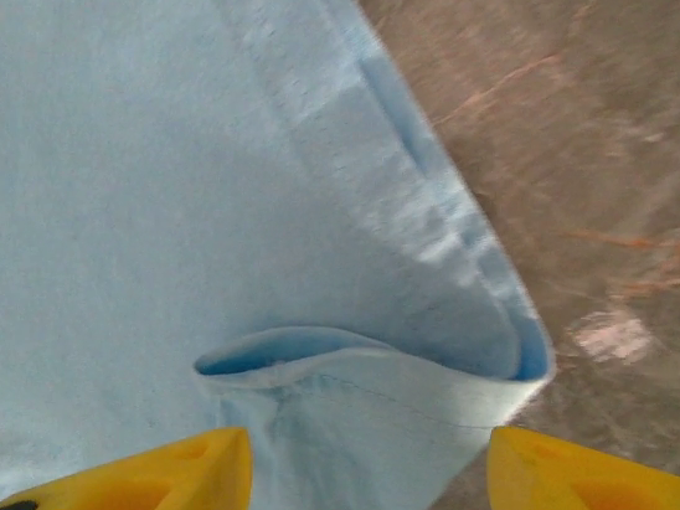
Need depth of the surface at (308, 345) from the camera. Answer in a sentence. The surface at (308, 345) is at a depth of 0.129 metres.
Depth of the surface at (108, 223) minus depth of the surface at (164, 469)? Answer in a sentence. Along the optical axis, the surface at (108, 223) lies beyond the surface at (164, 469) by 0.068 metres.
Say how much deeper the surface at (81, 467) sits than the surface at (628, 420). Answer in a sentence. The depth of the surface at (81, 467) exceeds that of the surface at (628, 420) by 0.035 metres.
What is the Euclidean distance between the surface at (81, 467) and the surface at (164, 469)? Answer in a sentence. Measured in 3D, the distance from the surface at (81, 467) to the surface at (164, 469) is 0.106 metres.
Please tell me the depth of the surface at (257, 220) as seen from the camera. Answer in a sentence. The depth at the surface at (257, 220) is 0.132 metres.
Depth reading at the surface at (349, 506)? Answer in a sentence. The image puts the surface at (349, 506) at a depth of 0.138 metres.
